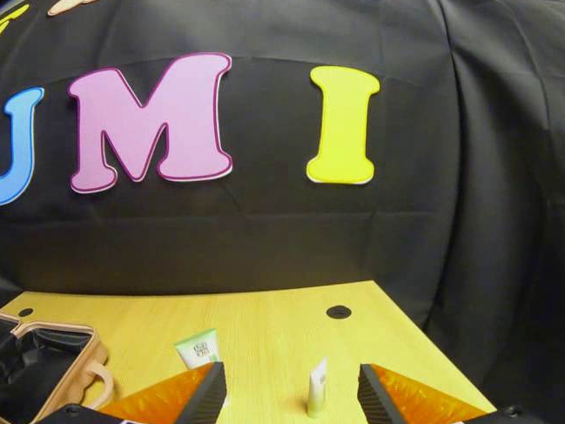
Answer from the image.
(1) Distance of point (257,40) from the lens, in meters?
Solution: 0.507 meters
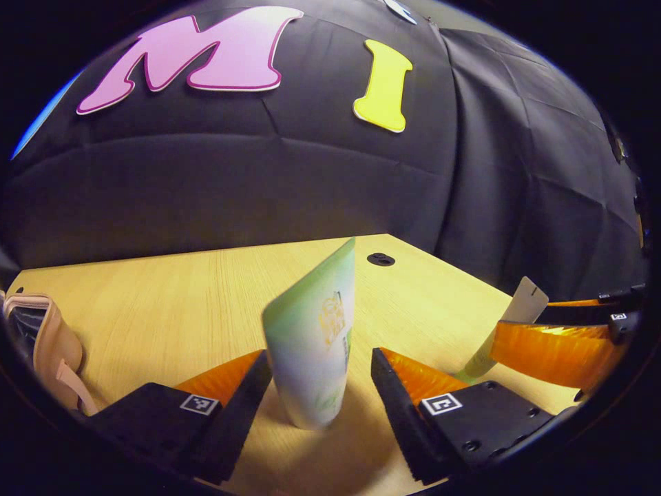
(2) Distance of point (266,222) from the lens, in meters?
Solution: 0.399 meters
